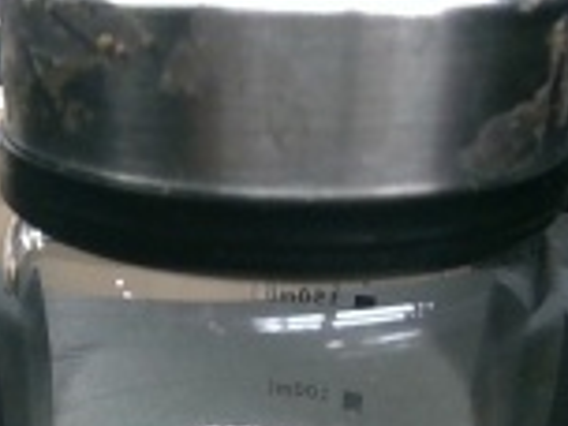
| sensor-to-point (353, 136) distance | 5.9 cm |
| estimated 3D distance, point (312, 349) to point (237, 147) | 1.8 cm |
| measured depth of point (338, 170) | 5.9 cm |
| point (237, 147) distance from lens | 5.8 cm |
| range to point (312, 54) | 5.8 cm |
